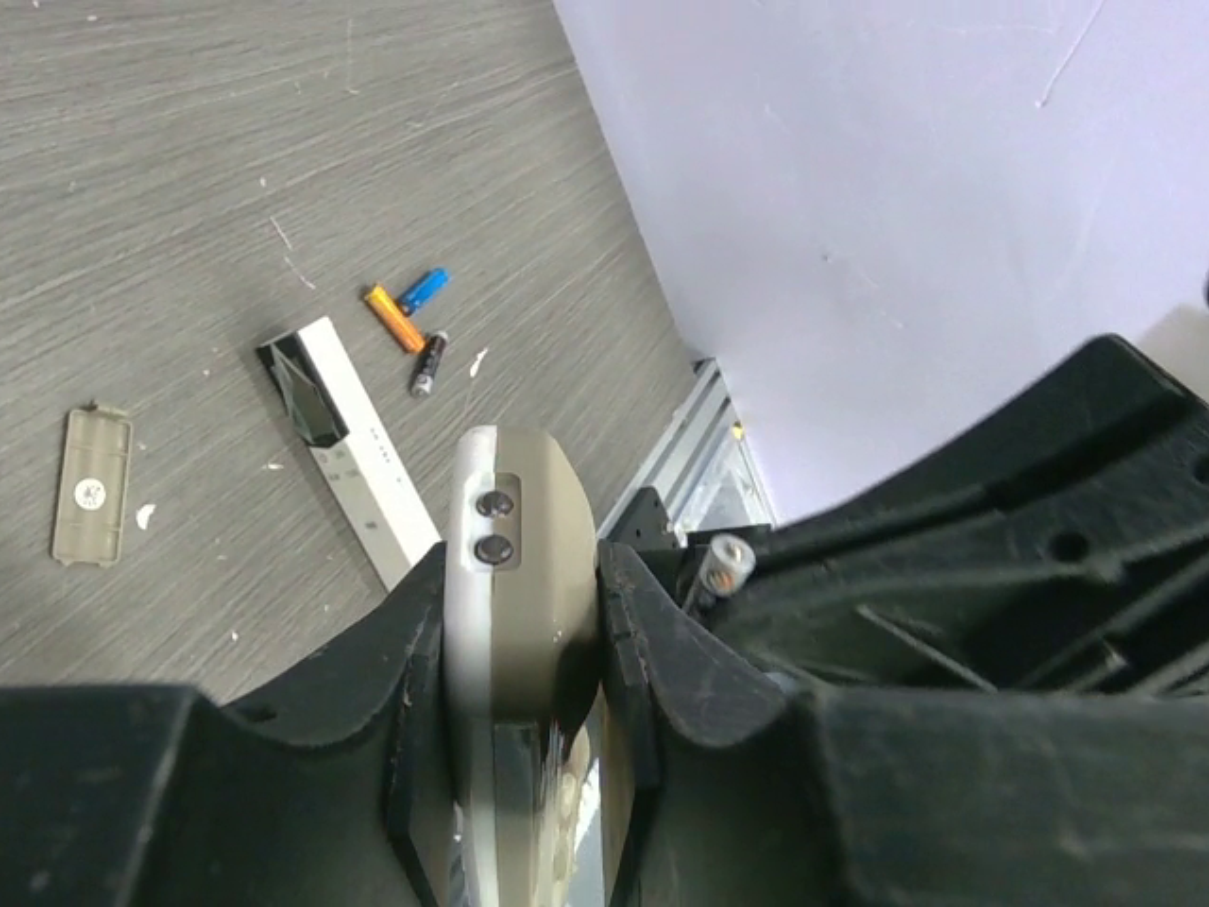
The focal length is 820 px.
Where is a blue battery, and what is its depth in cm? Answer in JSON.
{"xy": [435, 278], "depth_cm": 47.1}
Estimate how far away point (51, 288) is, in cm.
30.3
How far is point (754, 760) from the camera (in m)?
0.043
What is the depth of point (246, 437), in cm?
36.1
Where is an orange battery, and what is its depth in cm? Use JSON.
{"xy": [380, 301], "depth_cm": 43.0}
